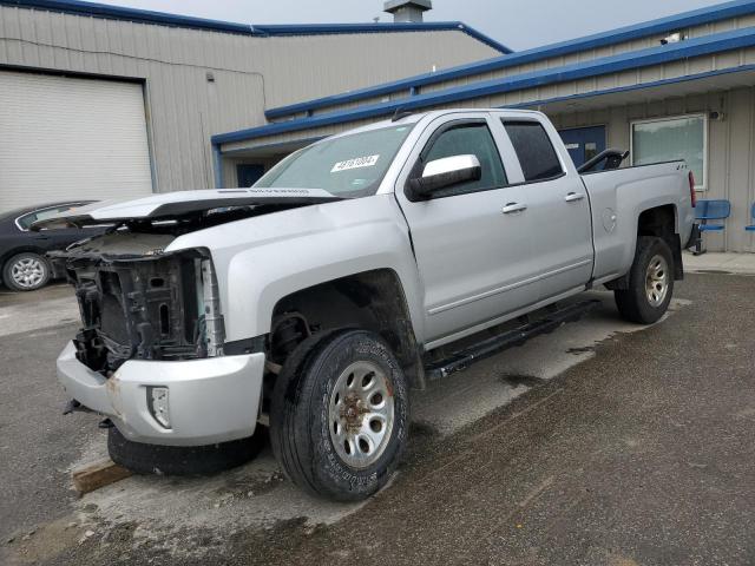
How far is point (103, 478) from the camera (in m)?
3.52
